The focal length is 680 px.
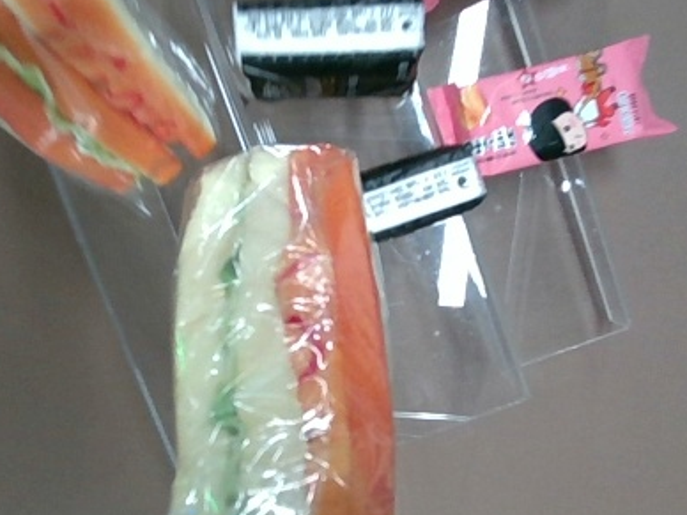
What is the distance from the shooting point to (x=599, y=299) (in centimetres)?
42.1

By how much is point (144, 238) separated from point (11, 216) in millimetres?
80

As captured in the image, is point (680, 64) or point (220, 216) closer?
point (220, 216)

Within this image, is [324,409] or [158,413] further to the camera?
[158,413]

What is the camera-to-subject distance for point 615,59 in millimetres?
349

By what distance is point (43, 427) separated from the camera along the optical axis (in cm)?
41.0

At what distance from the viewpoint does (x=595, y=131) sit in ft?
1.15

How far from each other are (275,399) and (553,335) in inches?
12.79

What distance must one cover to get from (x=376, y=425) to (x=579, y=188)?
0.32 m

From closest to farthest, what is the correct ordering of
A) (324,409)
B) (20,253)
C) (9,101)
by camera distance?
(324,409) → (9,101) → (20,253)

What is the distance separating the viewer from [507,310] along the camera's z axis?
418mm

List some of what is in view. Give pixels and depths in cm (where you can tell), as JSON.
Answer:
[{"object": "clear acrylic stand", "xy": [473, 331]}, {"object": "sandwich", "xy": [284, 418], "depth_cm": 12.6}]

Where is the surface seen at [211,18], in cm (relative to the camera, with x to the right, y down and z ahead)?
(-7.6, -13.7, 40.4)

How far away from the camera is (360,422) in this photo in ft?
0.43

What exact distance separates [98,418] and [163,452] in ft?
0.15

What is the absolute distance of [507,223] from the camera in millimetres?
417

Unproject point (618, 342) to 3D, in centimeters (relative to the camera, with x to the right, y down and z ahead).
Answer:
(17.1, 5.3, 42.2)

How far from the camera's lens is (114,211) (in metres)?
0.41
